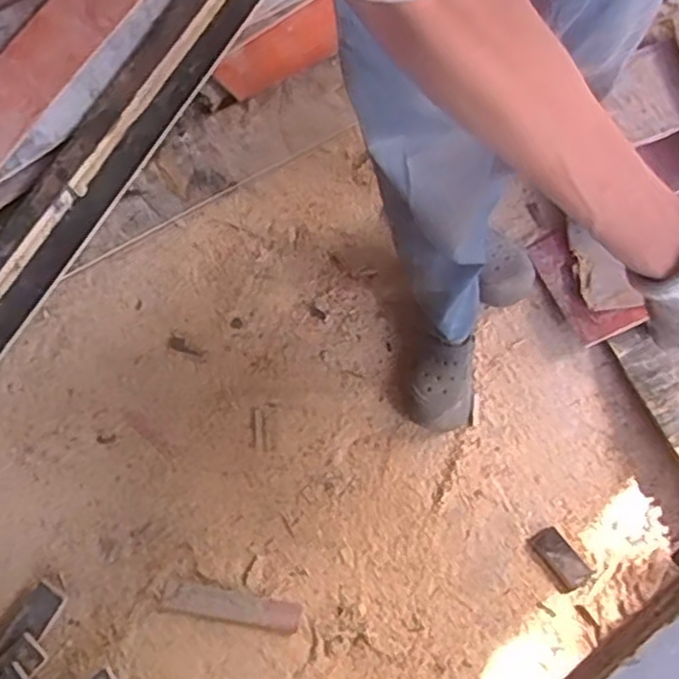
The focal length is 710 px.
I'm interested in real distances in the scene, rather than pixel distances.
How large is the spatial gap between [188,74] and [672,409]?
119.5 cm

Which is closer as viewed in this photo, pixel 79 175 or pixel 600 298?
pixel 600 298

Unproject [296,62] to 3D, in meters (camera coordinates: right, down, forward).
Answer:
(-0.102, -0.662, 1.698)

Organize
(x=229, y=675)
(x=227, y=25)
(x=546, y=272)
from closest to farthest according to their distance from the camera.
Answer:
(x=229, y=675) → (x=546, y=272) → (x=227, y=25)

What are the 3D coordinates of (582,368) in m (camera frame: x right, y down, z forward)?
(0.462, 0.056, 1.348)

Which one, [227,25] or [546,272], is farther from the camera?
[227,25]

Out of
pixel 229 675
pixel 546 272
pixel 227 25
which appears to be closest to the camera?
pixel 229 675

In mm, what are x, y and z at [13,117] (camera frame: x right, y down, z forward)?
(-699, -477, 1524)

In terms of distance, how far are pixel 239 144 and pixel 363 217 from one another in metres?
0.319

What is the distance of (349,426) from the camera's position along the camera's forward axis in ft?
4.569

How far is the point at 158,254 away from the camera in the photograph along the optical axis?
153.9 cm

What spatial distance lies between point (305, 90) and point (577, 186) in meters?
1.218

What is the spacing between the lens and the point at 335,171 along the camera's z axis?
1.542 meters

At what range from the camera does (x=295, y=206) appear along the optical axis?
1.530m

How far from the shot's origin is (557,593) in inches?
49.31

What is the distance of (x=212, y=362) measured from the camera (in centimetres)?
145.1

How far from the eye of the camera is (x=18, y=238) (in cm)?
149.6

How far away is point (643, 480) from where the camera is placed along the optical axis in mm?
1259

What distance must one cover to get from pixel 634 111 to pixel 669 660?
1.238 m

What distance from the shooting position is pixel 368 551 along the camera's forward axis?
4.328ft

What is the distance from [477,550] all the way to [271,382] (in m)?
0.505

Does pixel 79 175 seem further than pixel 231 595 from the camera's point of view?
Yes

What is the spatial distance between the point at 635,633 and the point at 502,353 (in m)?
0.918
